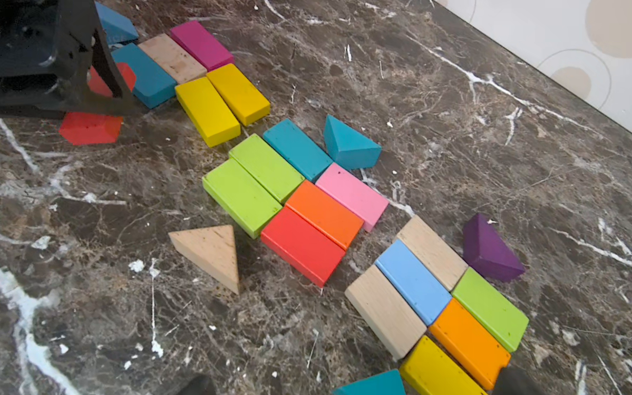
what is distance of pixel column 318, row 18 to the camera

Around 43.0 cm.

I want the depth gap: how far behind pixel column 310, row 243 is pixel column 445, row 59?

It's 15.6 cm deeper.

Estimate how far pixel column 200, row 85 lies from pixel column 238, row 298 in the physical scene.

Roughly 18.3 cm in a straight line.

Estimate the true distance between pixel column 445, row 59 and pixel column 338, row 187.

It comes to 24.9 cm.

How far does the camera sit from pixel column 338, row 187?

Pixel column 338, row 187 sits about 30.2 cm away.

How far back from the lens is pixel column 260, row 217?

Roughly 28.0 cm from the viewpoint.

